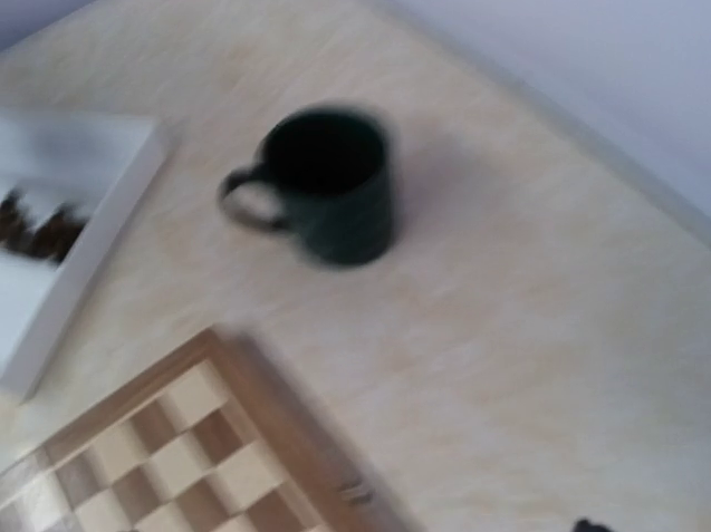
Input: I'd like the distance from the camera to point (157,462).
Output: I'd estimate 31.7 cm.
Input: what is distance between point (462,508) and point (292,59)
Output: ~45.0 cm
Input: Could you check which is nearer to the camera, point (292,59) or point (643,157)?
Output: That's point (643,157).
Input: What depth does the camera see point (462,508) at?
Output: 30.5 cm or so.
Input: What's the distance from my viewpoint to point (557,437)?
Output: Point (557,437) sits about 32.0 cm away.
